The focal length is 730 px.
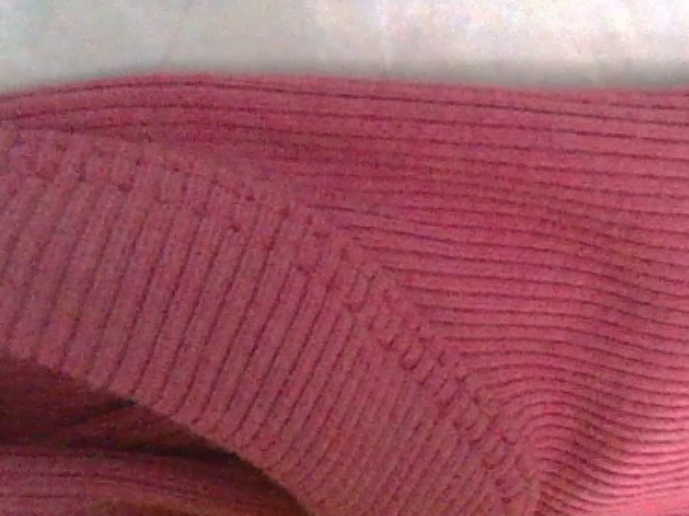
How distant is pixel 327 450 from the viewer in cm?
6.7

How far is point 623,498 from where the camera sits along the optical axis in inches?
3.30

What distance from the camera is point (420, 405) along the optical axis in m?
0.068

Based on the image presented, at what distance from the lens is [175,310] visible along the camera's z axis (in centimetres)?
6.2

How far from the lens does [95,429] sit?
7.4 centimetres

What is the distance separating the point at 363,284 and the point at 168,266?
17 mm

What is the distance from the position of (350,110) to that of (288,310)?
0.018 m

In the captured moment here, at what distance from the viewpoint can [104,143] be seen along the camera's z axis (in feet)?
0.199

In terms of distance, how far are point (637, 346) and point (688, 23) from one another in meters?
0.033

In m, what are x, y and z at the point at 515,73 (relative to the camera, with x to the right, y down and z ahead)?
(0.016, -0.017, 0.067)

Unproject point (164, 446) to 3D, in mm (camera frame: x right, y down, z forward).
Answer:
(-18, 19, 75)

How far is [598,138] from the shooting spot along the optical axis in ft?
0.224

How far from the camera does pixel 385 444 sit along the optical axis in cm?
6.8

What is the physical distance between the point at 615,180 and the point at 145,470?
0.177ft

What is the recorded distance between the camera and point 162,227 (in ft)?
0.200

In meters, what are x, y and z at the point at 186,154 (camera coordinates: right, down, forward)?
(-0.013, -0.008, 0.062)
